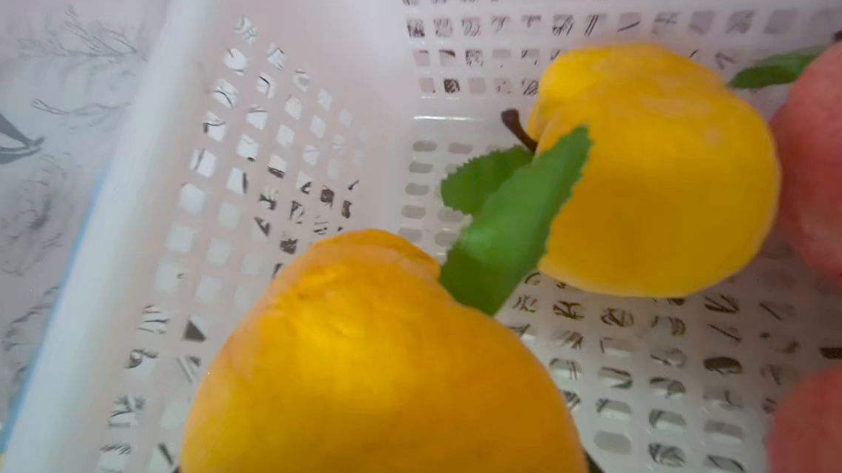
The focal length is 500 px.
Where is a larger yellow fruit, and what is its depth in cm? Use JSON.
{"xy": [666, 215], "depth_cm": 12.5}
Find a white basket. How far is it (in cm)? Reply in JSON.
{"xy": [354, 39], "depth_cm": 19.0}
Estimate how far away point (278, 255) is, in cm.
16.9
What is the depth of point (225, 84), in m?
0.152
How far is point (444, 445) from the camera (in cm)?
6.7
